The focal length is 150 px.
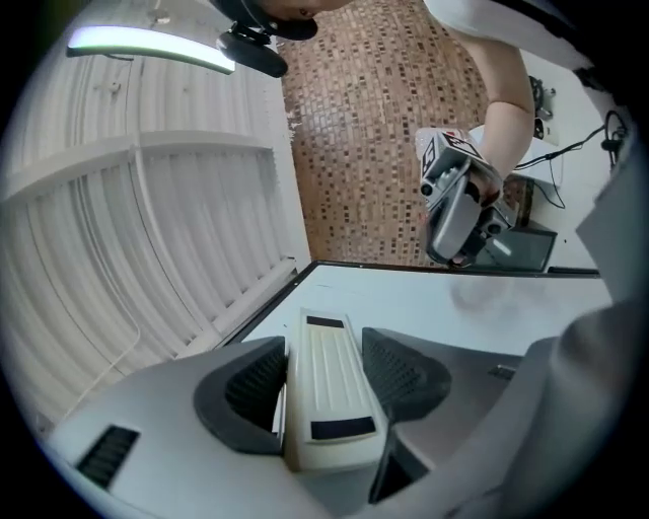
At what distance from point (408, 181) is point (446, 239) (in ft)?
4.989

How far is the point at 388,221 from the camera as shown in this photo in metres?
1.540

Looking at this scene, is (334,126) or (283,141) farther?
(283,141)

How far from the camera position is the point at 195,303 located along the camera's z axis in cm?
108.8

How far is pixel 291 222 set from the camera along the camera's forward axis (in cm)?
202.1

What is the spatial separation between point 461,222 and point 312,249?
6.606ft

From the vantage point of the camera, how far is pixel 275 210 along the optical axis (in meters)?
2.155

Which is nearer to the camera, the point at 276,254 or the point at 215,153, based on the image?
the point at 215,153

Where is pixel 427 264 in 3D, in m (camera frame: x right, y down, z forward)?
(1.169, 0.105, 1.566)

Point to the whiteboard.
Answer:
[507,304]

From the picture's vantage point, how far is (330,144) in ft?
4.550

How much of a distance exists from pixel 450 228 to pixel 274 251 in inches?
90.02

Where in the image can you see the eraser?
[325,391]

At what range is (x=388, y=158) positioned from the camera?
4.134 feet

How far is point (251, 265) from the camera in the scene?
183.1 cm

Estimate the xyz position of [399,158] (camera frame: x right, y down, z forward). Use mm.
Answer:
(695, -912, 1225)

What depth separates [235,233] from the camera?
1.572 meters

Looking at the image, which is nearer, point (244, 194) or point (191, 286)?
point (191, 286)

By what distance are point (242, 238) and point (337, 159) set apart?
54.20 inches
